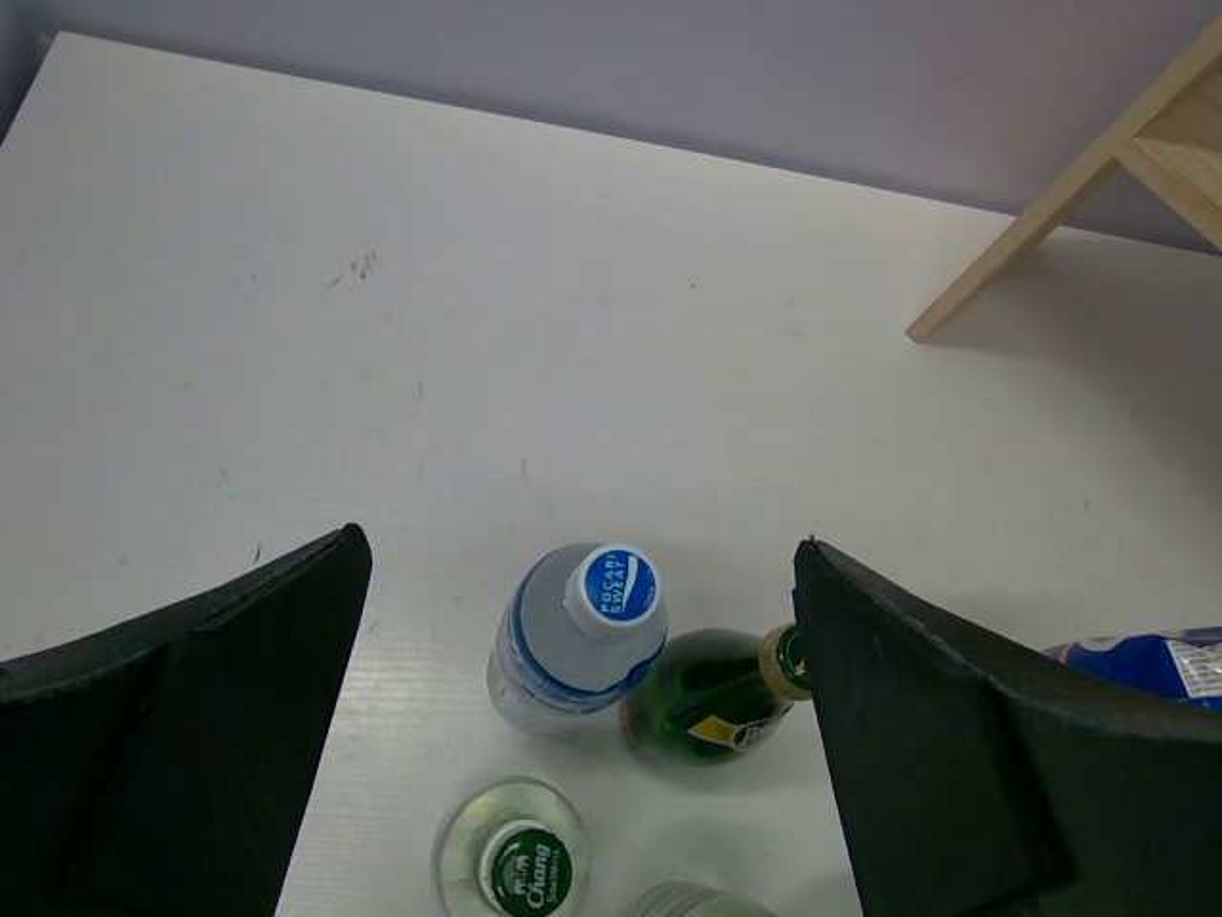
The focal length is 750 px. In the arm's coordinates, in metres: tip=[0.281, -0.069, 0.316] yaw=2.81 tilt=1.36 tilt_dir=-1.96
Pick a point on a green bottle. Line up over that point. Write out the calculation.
Green bottle: at (718, 688)
Going straight down, the gripper lands at: (469, 737)
Gap right in the image ≈ 0.096 m
Gap up in the image ≈ 0.009 m
Image right, in the arm's axes = (cos(yaw), sin(yaw)) = (cos(2.81), sin(2.81)) = (-0.946, 0.326)
Image up, in the arm's axes = (-sin(yaw), cos(yaw)) = (-0.326, -0.946)
Move = gap right × image right + gap up × image up = 0.096 × (-0.946, 0.326) + 0.009 × (-0.326, -0.946) = (-0.094, 0.023) m
New position = tip + move = (0.281, -0.069) + (-0.094, 0.023) = (0.187, -0.046) m
Length of the move = √((-0.094)² + 0.023²) = 0.097 m
Lined up to begin with (within 0.02 m)? 0.097 ≥ 0.02, so no
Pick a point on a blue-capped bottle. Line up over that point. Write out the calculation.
Blue-capped bottle: at (583, 625)
Going straight down, the gripper lands at: (469, 737)
Gap right in the image ≈ 0.023 m
Gap up in the image ≈ 0.014 m
Image right, in the arm's axes = (cos(yaw), sin(yaw)) = (cos(2.81), sin(2.81)) = (-0.946, 0.326)
Image up, in the arm's axes = (-sin(yaw), cos(yaw)) = (-0.326, -0.946)
Move = gap right × image right + gap up × image up = 0.023 × (-0.946, 0.326) + 0.014 × (-0.326, -0.946) = (-0.026, -0.006) m
New position = tip + move = (0.281, -0.069) + (-0.026, -0.006) = (0.255, -0.075) m
Length of the move = √((-0.026)² + (-0.006)²) = 0.027 m
Lined up to begin with (within 0.02 m)? 0.027 ≥ 0.02, so no
